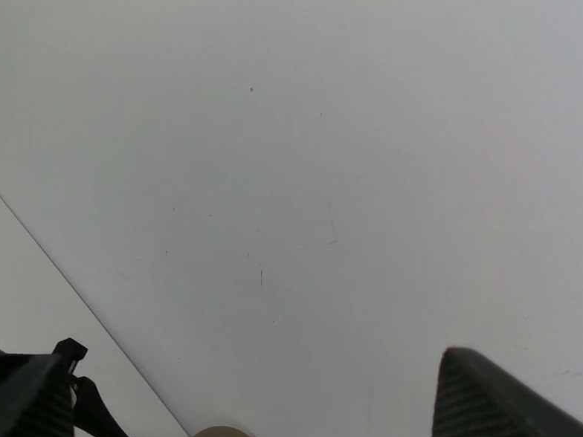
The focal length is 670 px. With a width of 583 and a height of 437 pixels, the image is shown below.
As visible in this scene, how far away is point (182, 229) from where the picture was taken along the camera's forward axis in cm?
57.1

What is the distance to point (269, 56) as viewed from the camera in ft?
1.464

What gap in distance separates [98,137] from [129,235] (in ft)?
0.321

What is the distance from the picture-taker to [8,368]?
44.2 cm

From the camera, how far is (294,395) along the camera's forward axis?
0.531m

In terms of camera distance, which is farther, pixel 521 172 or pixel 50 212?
pixel 50 212

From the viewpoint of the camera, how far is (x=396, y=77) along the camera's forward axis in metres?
0.386

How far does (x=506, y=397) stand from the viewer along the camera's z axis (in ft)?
0.325

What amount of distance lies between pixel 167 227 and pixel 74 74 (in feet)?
0.569

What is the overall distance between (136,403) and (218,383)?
0.115 metres

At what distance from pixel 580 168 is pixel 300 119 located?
6.89 inches

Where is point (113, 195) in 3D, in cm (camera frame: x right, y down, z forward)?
(-17.0, -2.2, 63.2)

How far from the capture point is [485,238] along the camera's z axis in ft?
1.239

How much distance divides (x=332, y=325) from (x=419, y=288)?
84 millimetres

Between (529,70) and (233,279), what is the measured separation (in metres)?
0.286

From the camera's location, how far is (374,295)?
0.444 metres

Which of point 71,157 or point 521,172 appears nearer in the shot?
point 521,172

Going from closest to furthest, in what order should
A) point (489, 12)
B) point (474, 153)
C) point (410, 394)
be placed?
point (489, 12)
point (474, 153)
point (410, 394)

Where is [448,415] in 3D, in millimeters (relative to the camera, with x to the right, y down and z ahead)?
(26, 33, 115)

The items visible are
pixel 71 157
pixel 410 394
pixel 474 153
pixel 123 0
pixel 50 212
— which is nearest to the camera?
pixel 474 153

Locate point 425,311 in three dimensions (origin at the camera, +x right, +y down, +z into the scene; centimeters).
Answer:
(8.1, 5.7, 41.9)

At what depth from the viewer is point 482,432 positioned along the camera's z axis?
0.103m

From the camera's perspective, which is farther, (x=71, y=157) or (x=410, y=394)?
(x=71, y=157)
